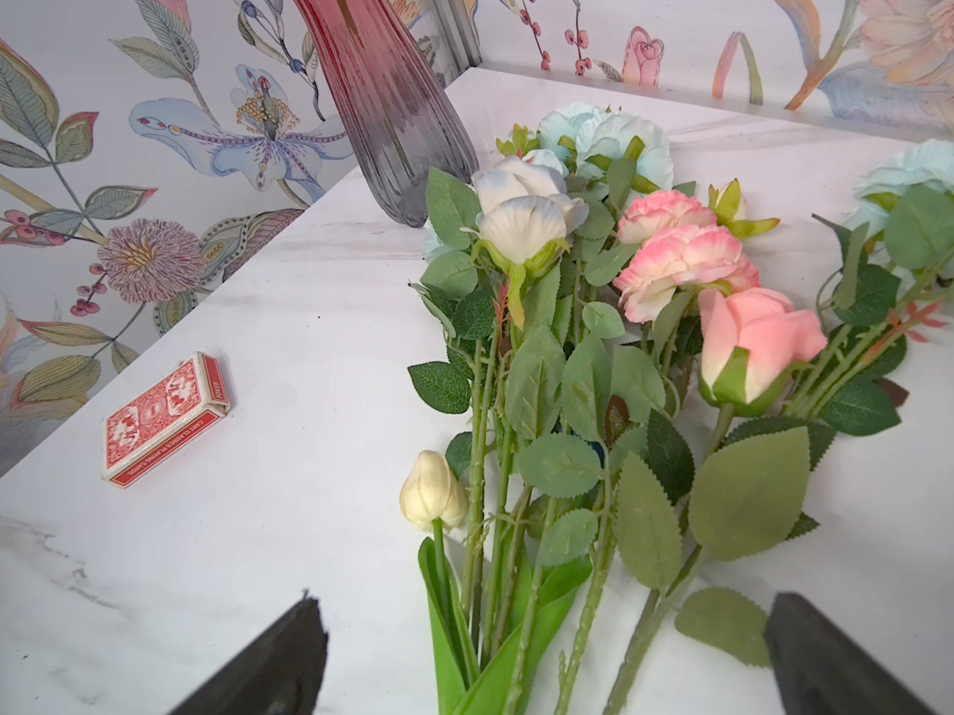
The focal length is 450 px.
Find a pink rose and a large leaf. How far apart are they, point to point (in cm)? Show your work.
Pink rose: pixel (690, 254), depth ≈ 23.5 cm
Large leaf: pixel (753, 480), depth ≈ 21.0 cm
Difference in the image plane ≈ 10.7 cm
Depth difference = 23.5 − 21.0 = 2.5 cm
Distance = √(difference in the image plane² + depth difference²) = √(10.7² + 2.5²) = 11.0 cm
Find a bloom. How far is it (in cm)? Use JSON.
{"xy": [153, 263], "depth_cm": 47.9}
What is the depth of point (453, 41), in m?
0.58
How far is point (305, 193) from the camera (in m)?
0.56
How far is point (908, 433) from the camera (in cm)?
23.0
